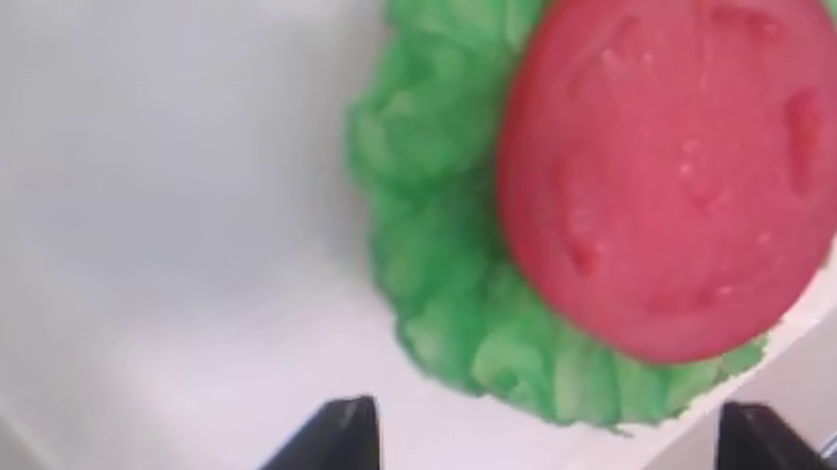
- How far apart are the fingertips and the tomato slice located at (675, 161) (centimetres)? Answer in JSON.
- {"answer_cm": 7.3}
